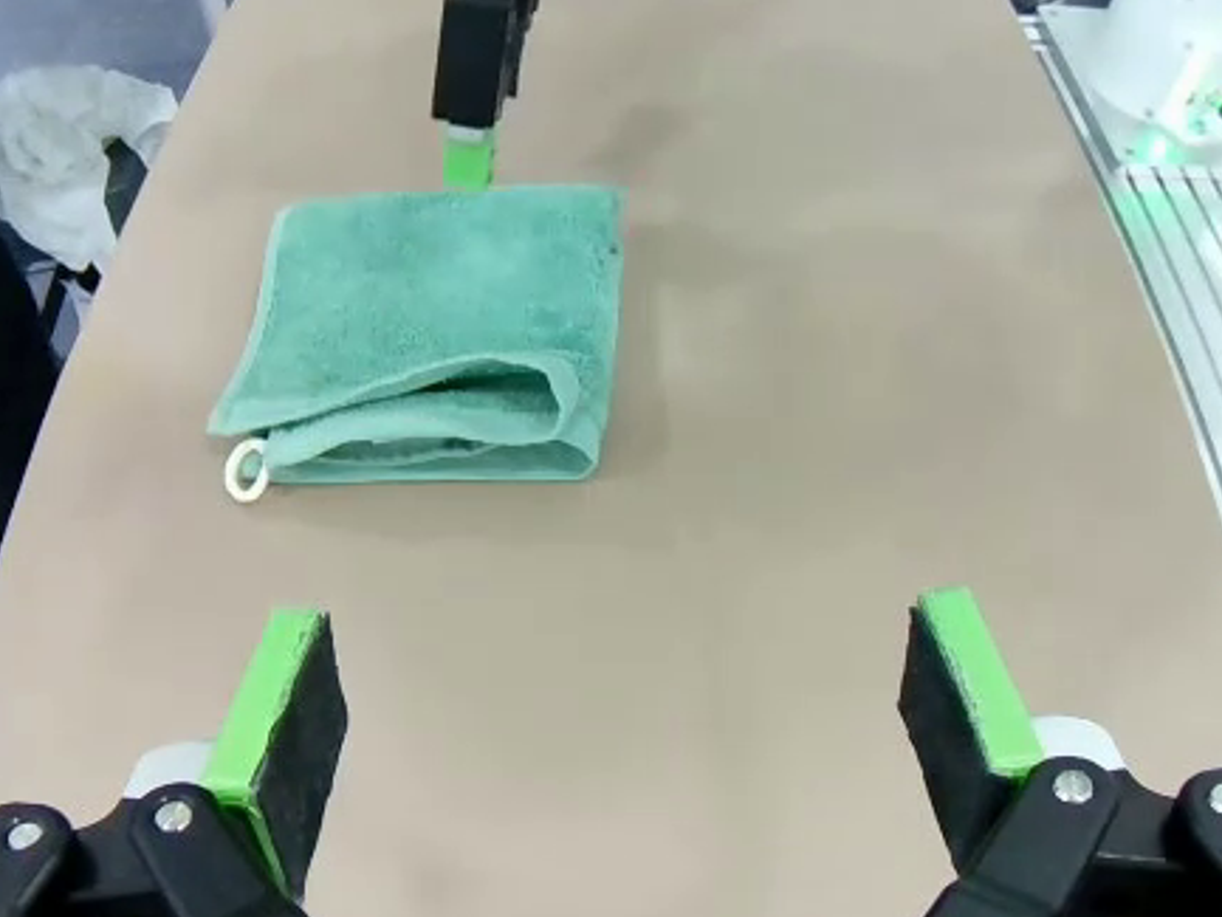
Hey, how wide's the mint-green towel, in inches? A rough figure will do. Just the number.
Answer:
8
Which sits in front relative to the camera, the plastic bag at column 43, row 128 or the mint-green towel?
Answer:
mint-green towel
